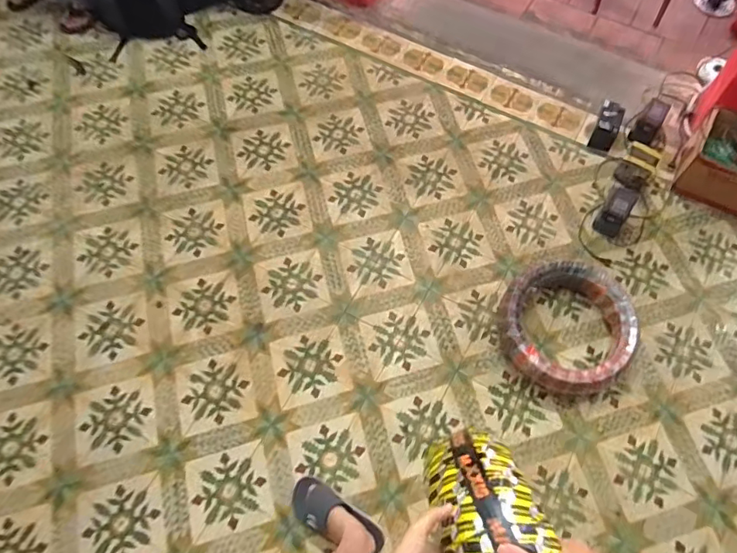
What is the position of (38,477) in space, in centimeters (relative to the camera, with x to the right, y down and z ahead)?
(-88.5, 54.3, 144.2)

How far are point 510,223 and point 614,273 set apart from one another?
0.381 meters

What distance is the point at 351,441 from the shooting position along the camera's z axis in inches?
56.25

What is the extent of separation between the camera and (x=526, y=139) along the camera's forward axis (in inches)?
72.24

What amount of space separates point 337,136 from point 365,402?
98.7cm

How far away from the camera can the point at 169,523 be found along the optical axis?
1373mm

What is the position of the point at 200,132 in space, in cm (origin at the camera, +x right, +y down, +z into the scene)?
(-61.1, -53.1, 190.1)

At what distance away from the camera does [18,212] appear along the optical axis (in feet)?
5.837

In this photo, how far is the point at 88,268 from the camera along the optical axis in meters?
1.694

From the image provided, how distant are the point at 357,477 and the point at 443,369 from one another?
39.1cm

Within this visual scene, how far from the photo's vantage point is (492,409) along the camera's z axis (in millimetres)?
1440

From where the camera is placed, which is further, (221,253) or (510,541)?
(221,253)

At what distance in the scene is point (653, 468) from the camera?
1.329 m

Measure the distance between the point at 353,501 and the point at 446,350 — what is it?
50.0 cm

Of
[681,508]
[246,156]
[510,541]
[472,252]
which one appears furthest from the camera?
[246,156]

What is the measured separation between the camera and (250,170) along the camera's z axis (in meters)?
1.836

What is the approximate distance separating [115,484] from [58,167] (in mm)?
1111

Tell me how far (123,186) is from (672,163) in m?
1.960

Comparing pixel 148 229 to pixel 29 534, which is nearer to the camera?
pixel 29 534

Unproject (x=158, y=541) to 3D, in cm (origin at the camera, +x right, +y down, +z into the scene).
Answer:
(-54.1, 68.9, 135.5)

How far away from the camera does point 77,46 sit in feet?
6.760

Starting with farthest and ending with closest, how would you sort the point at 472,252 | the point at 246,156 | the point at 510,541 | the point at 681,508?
1. the point at 246,156
2. the point at 472,252
3. the point at 681,508
4. the point at 510,541

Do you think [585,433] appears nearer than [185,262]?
Yes
